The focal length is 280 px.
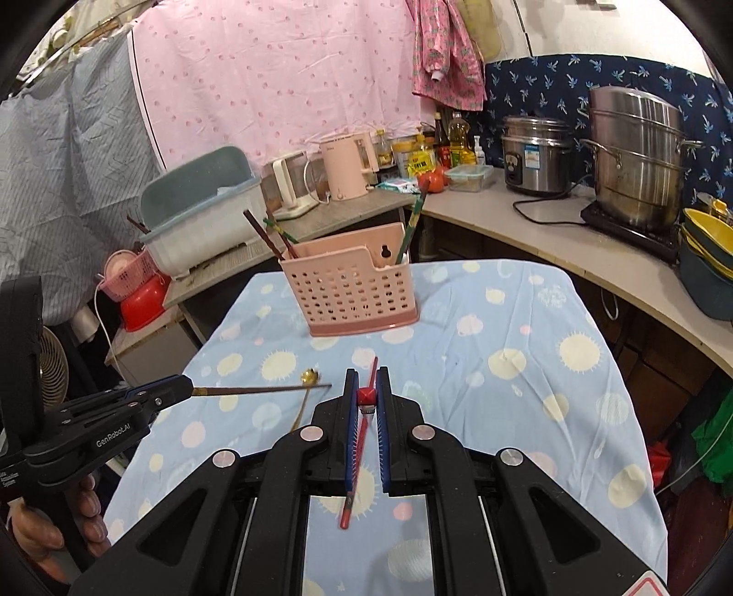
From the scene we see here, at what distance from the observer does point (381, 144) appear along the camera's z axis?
3.537 feet

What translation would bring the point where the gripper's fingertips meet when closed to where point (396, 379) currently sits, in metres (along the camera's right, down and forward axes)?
(0.036, 0.057, 0.233)

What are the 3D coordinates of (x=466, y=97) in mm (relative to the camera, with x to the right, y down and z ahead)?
(431, -930, 943)

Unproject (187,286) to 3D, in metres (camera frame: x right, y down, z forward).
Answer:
(-0.496, -0.059, 0.662)

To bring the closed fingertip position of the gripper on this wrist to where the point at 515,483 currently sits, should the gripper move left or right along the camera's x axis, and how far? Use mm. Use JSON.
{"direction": "right", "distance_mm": 34}

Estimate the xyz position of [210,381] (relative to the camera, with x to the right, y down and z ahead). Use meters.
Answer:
(-0.274, 0.127, 0.427)

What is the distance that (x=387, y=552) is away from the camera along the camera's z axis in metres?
0.189

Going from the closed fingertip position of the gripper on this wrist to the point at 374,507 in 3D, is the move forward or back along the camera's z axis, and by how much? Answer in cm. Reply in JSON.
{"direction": "forward", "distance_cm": 10.3}

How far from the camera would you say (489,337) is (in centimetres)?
37.7

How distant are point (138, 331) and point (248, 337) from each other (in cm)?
55.7

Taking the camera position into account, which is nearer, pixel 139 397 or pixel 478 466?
pixel 478 466

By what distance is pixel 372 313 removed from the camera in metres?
0.437

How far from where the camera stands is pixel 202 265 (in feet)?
2.473

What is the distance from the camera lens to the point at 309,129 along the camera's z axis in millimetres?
915

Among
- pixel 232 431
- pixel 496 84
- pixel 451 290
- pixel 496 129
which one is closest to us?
pixel 232 431

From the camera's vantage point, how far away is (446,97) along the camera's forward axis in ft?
3.164

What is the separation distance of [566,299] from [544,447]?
25.8cm

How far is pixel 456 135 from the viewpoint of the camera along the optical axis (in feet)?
3.062

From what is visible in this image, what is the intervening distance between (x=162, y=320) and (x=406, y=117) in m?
1.270

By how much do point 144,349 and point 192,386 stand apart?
74.5cm

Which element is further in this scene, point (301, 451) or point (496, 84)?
point (496, 84)

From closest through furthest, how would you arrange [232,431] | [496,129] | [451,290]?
[232,431], [451,290], [496,129]

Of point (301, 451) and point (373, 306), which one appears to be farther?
point (373, 306)

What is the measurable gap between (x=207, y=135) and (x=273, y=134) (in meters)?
0.247

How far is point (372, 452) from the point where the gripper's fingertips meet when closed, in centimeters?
19.7

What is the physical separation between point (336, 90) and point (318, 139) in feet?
0.757

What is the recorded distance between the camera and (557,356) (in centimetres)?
31.0
